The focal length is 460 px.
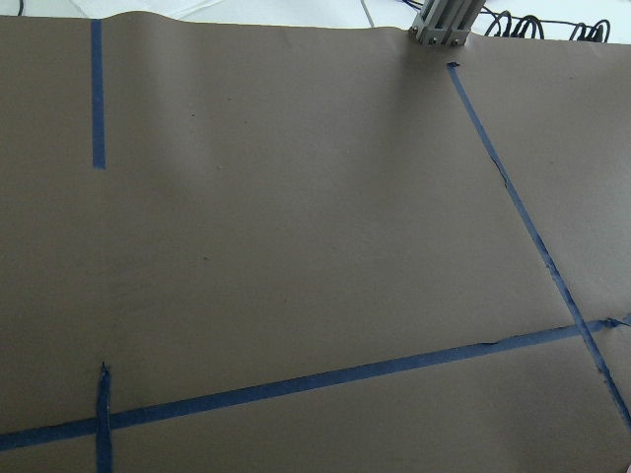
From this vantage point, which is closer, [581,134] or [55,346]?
[55,346]

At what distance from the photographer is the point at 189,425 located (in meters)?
0.309

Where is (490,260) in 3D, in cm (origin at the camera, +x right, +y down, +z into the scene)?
(16.5, 2.0, 43.3)

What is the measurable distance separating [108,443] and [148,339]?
71mm

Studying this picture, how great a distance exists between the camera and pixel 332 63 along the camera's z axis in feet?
1.713

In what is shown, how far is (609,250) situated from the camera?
18.66 inches

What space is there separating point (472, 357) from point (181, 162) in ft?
0.992

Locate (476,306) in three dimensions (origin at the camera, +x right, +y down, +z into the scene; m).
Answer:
(0.142, 0.060, 0.404)

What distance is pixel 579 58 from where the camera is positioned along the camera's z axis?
64.5 cm

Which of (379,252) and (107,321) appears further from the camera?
(379,252)

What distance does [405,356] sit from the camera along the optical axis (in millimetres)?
367

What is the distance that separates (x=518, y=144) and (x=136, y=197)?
0.413m

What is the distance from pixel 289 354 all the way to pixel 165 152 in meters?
0.212

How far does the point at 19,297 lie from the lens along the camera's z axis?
12.78 inches

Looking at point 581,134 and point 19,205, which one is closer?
point 19,205

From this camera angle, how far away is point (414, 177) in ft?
1.524

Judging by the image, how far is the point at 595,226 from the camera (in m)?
0.488

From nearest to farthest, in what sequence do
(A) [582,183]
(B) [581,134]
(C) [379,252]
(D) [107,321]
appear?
(D) [107,321] < (C) [379,252] < (A) [582,183] < (B) [581,134]

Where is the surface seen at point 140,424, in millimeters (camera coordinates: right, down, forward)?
(-116, 122, 302)

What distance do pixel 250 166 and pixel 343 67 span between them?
184 millimetres

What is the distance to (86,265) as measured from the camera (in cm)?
34.6

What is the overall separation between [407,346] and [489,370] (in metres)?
0.072

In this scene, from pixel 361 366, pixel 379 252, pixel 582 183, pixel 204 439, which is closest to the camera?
pixel 204 439
